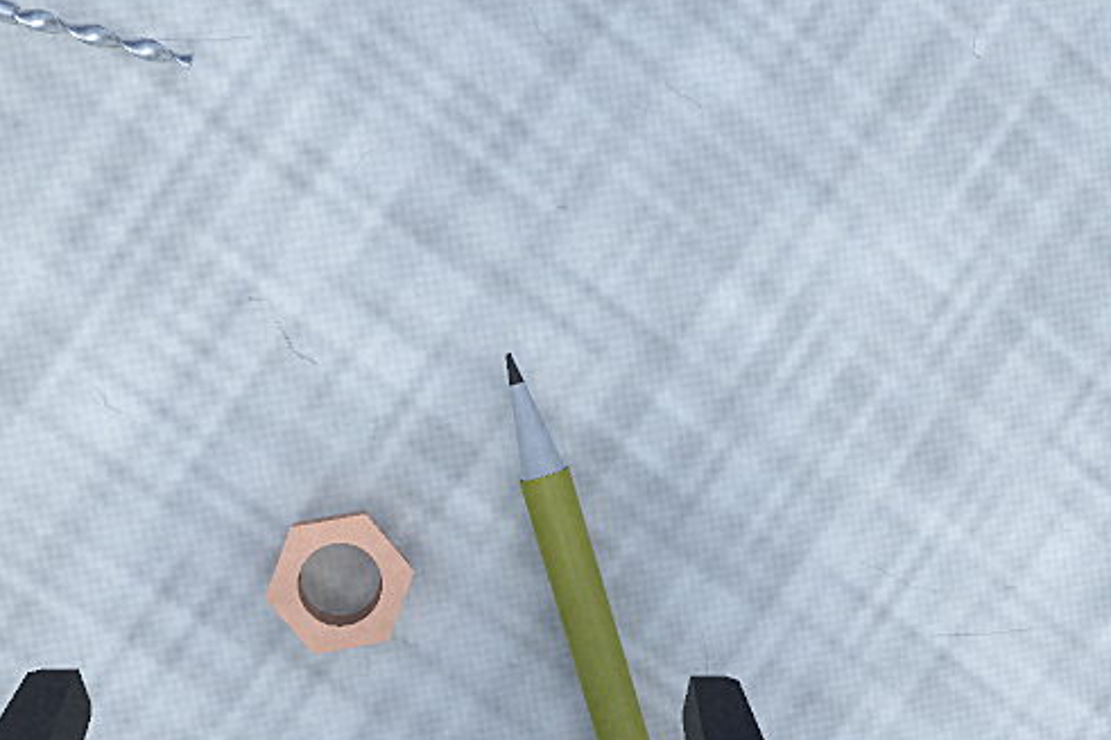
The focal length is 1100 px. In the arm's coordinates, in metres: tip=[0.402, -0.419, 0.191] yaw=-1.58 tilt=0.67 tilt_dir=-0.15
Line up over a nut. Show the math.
Nut: pixel (356, 623)
Going straight down, the gripper lands at: (370, 579)
Gap right in the image ≈ -0.002 m
Gap up in the image ≈ -0.007 m
Image right, in the arm's axes = (cos(yaw), sin(yaw)) = (cos(-1.58), sin(-1.58)) = (-0.009, -1.000)
Image up, in the arm's axes = (-sin(yaw), cos(yaw)) = (1.000, -0.009)
Move = gap right · image right + gap up · image up = -0.002 · (-0.009, -1.000) + (-0.007) · (1.000, -0.009) = (-0.007, 0.002) m
Goal = tip + move = (0.402, -0.419) + (-0.007, 0.002) = (0.395, -0.417) m
Length of the move = √((-0.007)² + 0.002²) = 0.007 m
Lined up already (within 0.02 m)? 0.007 < 0.02, so yes
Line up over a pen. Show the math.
Pen: pixel (596, 646)
Going straight down, the gripper lands at: (370, 579)
Gap right in the image ≈ 0.047 m
Gap up in the image ≈ -0.013 m
Image right, in the arm's axes = (cos(yaw), sin(yaw)) = (cos(-1.58), sin(-1.58)) = (-0.009, -1.000)
Image up, in the arm's axes = (-sin(yaw), cos(yaw)) = (1.000, -0.009)
Move = gap right · image right + gap up · image up = 0.047 · (-0.009, -1.000) + (-0.013) · (1.000, -0.009) = (-0.013, -0.047) m
Goal = tip + move = (0.402, -0.419) + (-0.013, -0.047) = (0.389, -0.466) m
Length of the move = √((-0.013)² + (-0.047)²) = 0.049 m
Lined up already (within 0.02 m)? 0.049 ≥ 0.02, so no
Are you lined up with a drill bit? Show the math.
Drill bit: pixel (44, 21)
Going straight down, the gripper lands at: (370, 579)
Gap right in the image ≈ -0.063 m
Gap up in the image ≈ 0.108 m
Image right, in the arm's axes = (cos(yaw), sin(yaw)) = (cos(-1.58), sin(-1.58)) = (-0.009, -1.000)
Image up, in the arm's axes = (-sin(yaw), cos(yaw)) = (1.000, -0.009)
Move = gap right · image right + gap up · image up = -0.063 · (-0.009, -1.000) + 0.108 · (1.000, -0.009) = (0.109, 0.062) m
Goal = tip + move = (0.402, -0.419) + (0.109, 0.062) = (0.511, -0.357) m
Length of the move = √(0.109² + 0.062²) = 0.125 m
Lined up (within 0.02 m)? 0.125 ≥ 0.02, so no
